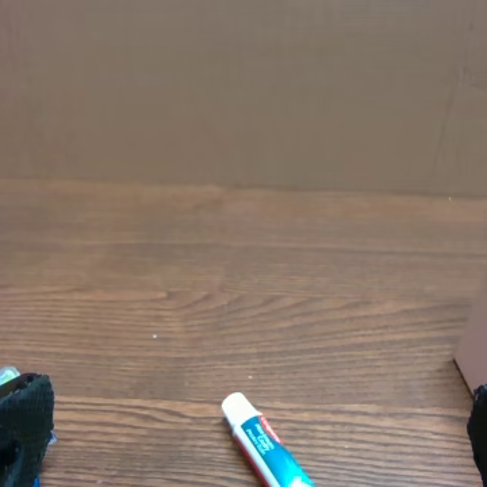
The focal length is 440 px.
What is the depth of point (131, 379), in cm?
31.0
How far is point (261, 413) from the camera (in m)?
0.290
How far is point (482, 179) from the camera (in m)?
0.603
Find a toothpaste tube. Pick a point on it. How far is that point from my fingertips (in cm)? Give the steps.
Where the fingertips would meet: pixel (255, 400), depth ≈ 9.5 cm
Toothpaste tube: pixel (263, 448), depth ≈ 24.3 cm
Ahead = object depth - fingertip depth = 24.3 - 9.5 = 14.8 cm
Right of the fingertips ≈ 0.3 cm
Down from the fingertips ≈ 7.9 cm
Straight-line distance = √(ahead² + right² + down²) = √(14.8² + 0.3² + 7.9²) = 16.8 cm
